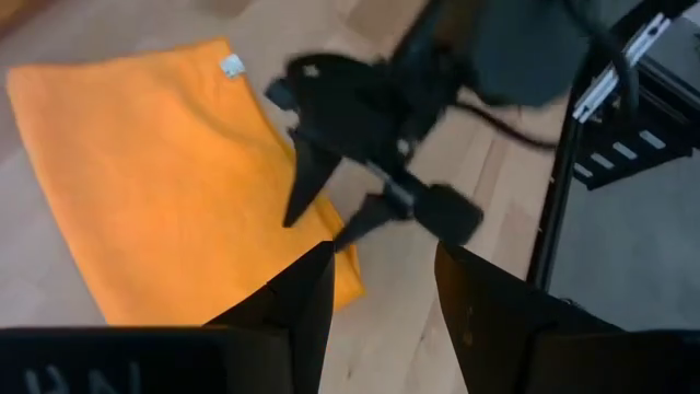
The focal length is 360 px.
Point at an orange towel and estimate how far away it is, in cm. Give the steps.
Location: (161, 157)
Edge pixels: (58, 224), (260, 111)
Size in pixels = √((260 − 58)² + (224 − 111)²) = 231 px
True size ≈ 19.5 cm
Depth = focal length × true size / size in pixels = 360 × 19.5 / 231 = 30.4 cm
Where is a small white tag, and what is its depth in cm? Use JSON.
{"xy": [232, 65], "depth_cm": 36.6}
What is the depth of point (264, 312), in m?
0.06
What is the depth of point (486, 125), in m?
0.45
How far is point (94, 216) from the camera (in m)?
0.28
